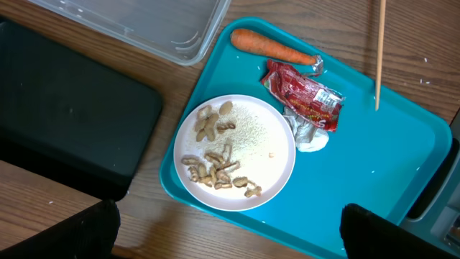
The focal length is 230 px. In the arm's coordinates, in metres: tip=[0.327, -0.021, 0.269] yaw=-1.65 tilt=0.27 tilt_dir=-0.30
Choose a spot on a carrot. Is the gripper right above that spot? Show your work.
Carrot: pixel (249, 42)
Where the gripper would land: (219, 118)
Gap right in the image ≈ 0.041 m
Gap up in the image ≈ 0.110 m
Image right, in the arm's axes = (cos(yaw), sin(yaw)) = (cos(-1.65), sin(-1.65)) = (-0.079, -0.997)
Image up, in the arm's axes = (-sin(yaw), cos(yaw)) = (0.997, -0.079)
Move = gap right × image right + gap up × image up = 0.041 × (-0.079, -0.997) + 0.110 × (0.997, -0.079) = (0.106, -0.050) m
Target = tip + move = (0.327, -0.021) + (0.106, -0.050) = (0.433, -0.071) m
Length of the move = √(0.106² + (-0.050)²) = 0.117 m
Lined up (within 0.02 m)? 0.117 ≥ 0.02, so no
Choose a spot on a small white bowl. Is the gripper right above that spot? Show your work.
Small white bowl: pixel (221, 198)
Where the gripper would land: (219, 118)
Gap right in the image ≈ 0.003 m
Gap up in the image ≈ -0.132 m
Image right, in the arm's axes = (cos(yaw), sin(yaw)) = (cos(-1.65), sin(-1.65)) = (-0.079, -0.997)
Image up, in the arm's axes = (-sin(yaw), cos(yaw)) = (0.997, -0.079)
Move = gap right × image right + gap up × image up = 0.003 × (-0.079, -0.997) + (-0.132) × (0.997, -0.079) = (-0.132, 0.007) m
Target = tip + move = (0.327, -0.021) + (-0.132, 0.007) = (0.195, -0.014) m
Length of the move = √((-0.132)² + 0.007²) = 0.132 m
Lined up (within 0.02 m)? 0.132 ≥ 0.02, so no
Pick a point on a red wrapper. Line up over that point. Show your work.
Red wrapper: pixel (304, 94)
Where the gripper would land: (219, 118)
Gap right in the image ≈ 0.126 m
Gap up in the image ≈ 0.038 m
Image right, in the arm's axes = (cos(yaw), sin(yaw)) = (cos(-1.65), sin(-1.65)) = (-0.079, -0.997)
Image up, in the arm's axes = (-sin(yaw), cos(yaw)) = (0.997, -0.079)
Move = gap right × image right + gap up × image up = 0.126 × (-0.079, -0.997) + 0.038 × (0.997, -0.079) = (0.028, -0.129) m
Target = tip + move = (0.327, -0.021) + (0.028, -0.129) = (0.355, -0.150) m
Length of the move = √(0.028² + (-0.129)²) = 0.132 m
Lined up already (within 0.02 m)? 0.132 ≥ 0.02, so no
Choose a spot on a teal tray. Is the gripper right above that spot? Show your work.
Teal tray: pixel (374, 166)
Where the gripper would land: (219, 118)
Gap right in the image ≈ 0.264 m
Gap up in the image ≈ -0.081 m
Image right, in the arm's axes = (cos(yaw), sin(yaw)) = (cos(-1.65), sin(-1.65)) = (-0.079, -0.997)
Image up, in the arm's axes = (-sin(yaw), cos(yaw)) = (0.997, -0.079)
Move = gap right × image right + gap up × image up = 0.264 × (-0.079, -0.997) + (-0.081) × (0.997, -0.079) = (-0.102, -0.257) m
Target = tip + move = (0.327, -0.021) + (-0.102, -0.257) = (0.225, -0.278) m
Length of the move = √((-0.102)² + (-0.257)²) = 0.277 m
Lined up (within 0.02 m)? 0.277 ≥ 0.02, so no
